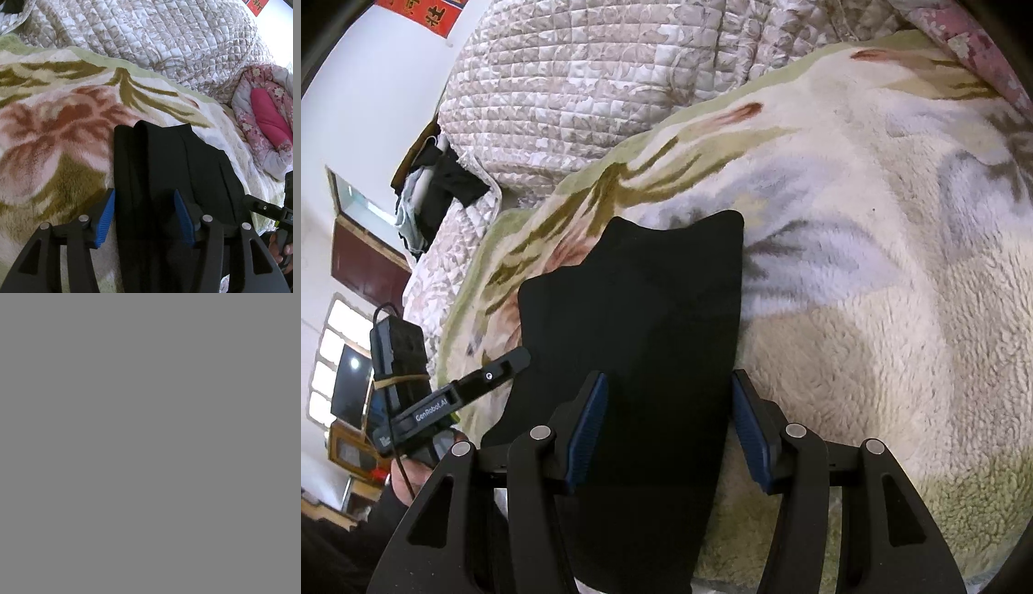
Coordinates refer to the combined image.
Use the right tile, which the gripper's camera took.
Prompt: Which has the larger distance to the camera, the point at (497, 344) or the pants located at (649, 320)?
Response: Comparing the point at (497, 344) with the pants located at (649, 320), the object at greater depth is the point at (497, 344).

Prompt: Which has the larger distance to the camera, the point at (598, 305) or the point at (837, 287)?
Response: Comparing the point at (598, 305) with the point at (837, 287), the object at greater depth is the point at (598, 305).

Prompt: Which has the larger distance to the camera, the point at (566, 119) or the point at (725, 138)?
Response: Comparing the point at (566, 119) with the point at (725, 138), the object at greater depth is the point at (566, 119).

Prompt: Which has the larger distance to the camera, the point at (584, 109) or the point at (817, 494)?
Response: Comparing the point at (584, 109) with the point at (817, 494), the object at greater depth is the point at (584, 109).

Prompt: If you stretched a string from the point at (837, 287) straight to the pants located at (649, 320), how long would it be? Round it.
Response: From the point at (837, 287) to the pants located at (649, 320) it is 4 inches.

